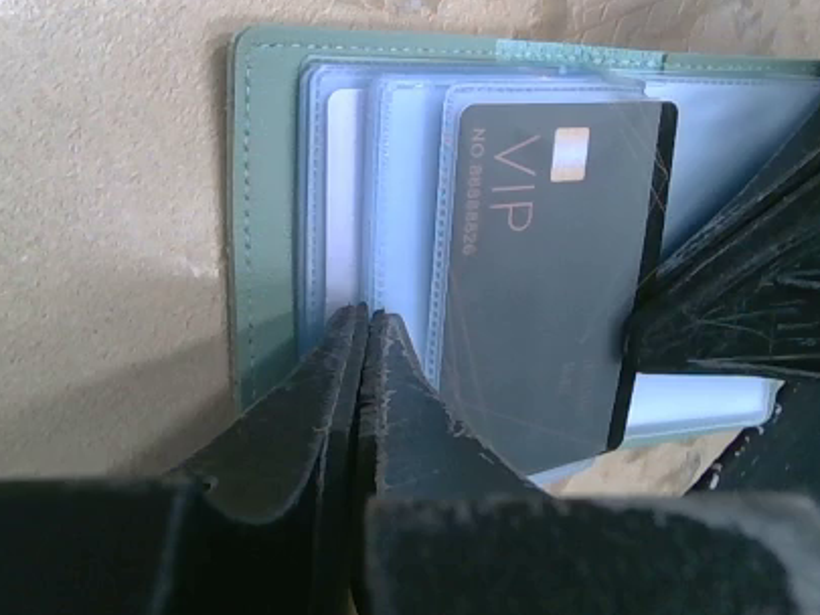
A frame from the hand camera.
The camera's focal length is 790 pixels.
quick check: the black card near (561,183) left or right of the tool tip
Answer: right
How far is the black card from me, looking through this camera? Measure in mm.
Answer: 160 millimeters
